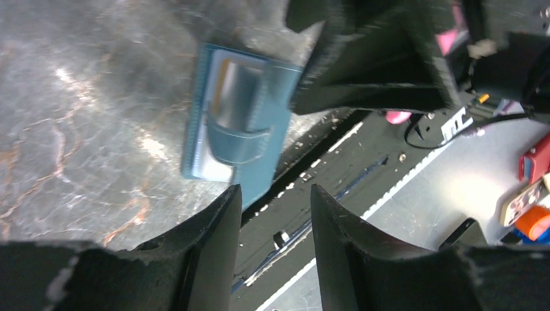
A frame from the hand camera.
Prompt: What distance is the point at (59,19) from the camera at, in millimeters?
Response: around 153 mm

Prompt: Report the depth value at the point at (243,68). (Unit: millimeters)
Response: around 185 mm

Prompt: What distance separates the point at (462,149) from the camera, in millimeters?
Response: around 377 mm

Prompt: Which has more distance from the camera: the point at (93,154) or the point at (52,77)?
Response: the point at (93,154)

